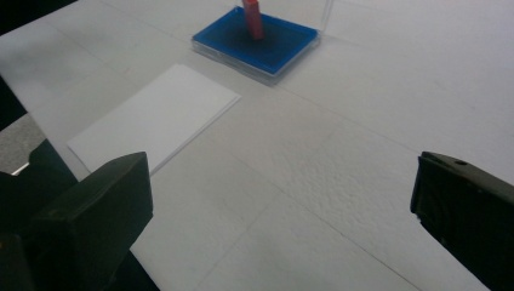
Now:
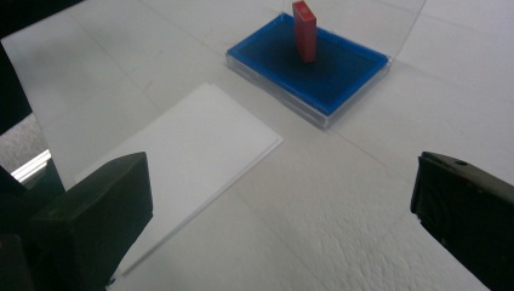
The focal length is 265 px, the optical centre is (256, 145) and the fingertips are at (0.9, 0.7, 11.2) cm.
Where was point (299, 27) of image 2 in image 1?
[246, 11]
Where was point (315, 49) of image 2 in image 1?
[262, 28]
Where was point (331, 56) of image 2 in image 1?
[275, 33]
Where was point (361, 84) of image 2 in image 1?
[299, 50]
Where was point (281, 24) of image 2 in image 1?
[235, 15]
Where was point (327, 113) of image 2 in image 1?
[273, 72]
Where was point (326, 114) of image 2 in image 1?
[272, 73]
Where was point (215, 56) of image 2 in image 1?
[183, 44]
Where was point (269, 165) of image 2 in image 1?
[231, 114]
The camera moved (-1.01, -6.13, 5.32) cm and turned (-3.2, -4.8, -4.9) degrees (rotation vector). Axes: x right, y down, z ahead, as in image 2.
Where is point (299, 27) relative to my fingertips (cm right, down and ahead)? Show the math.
Match in image 1: (246, 11)
Lens distortion: small
With the camera's turn undone = (246, 11) rotated by (3.2, 4.8, 4.9) degrees = (281, -8)
Disparity in y = -8 - 27 = -35 px
Pixels from centre = -8 - 145 = -153 px
Depth = (focal length · move down - pixels from centre · move ahead) / disparity = (265 · (-6.13) - (-153) · 5.32) / (-35) = (-1624.45 - (-813.96)) / (-35) = -810.49 / (-35) = 23.2 cm
Right of the camera = (x - centre x) · depth / focal length = (299 - 256) · 23.2 / 265 = 3.8 cm
Down from the camera = (y - centre y) · depth / focal length = (27 - 145) · 23.2 / 265 = -10.3 cm
Offset = (right, down, depth) - fingertips = (3.8, -10.3, 23.2) - (0.9, 0.7, 11.2) = (2.9, -11.0, 12.0) cm
Would closing now pinch that exact spot? no
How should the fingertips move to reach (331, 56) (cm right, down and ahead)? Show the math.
Match in image 1: (275, 33)
Lens distortion: small
With the camera's turn undone = (275, 33) rotated by (3.2, 4.8, 4.9) degrees = (309, 17)
Disparity in y = 17 - 56 = -39 px
Pixels from centre = 17 - 145 = -128 px
Depth = (focal length · move down - pixels from centre · move ahead) / disparity = (265 · (-6.13) - (-128) · 5.32) / (-39) = (-1624.45 - (-680.96)) / (-39) = -943.49 / (-39) = 24.2 cm
Right of the camera = (x - centre x) · depth / focal length = (331 - 256) · 24.2 / 265 = 6.8 cm
Down from the camera = (y - centre y) · depth / focal length = (56 - 145) · 24.2 / 265 = -8.1 cm
Offset = (right, down, depth) - fingertips = (6.8, -8.1, 24.2) - (0.9, 0.7, 11.2) = (5.9, -8.8, 13.0) cm
Would closing now pinch that exact spot? no
